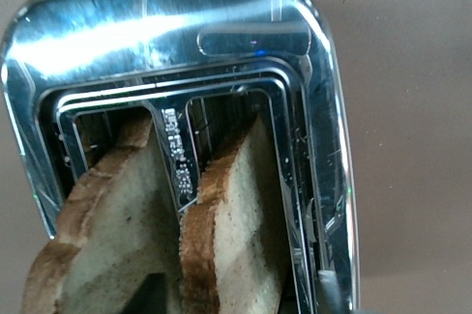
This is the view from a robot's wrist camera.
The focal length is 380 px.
Input: For this image, determine the depth of the slice at [234, 249]. Roughly is fine.
Output: Approximately 0.16 meters.
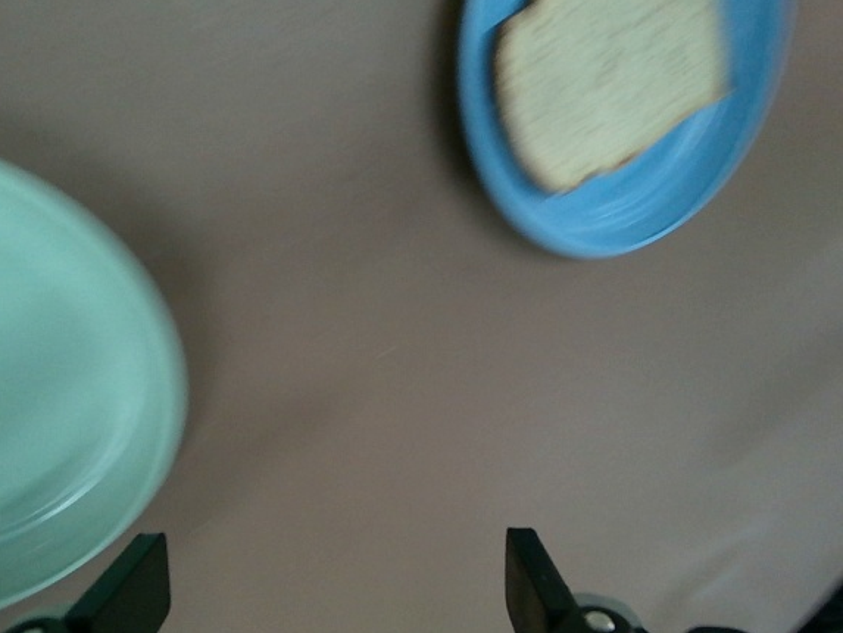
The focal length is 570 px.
Input: For this image, determine the depth of the blue plate at [606, 227]. Roughly is fine.
Output: Approximately 0.32 meters.
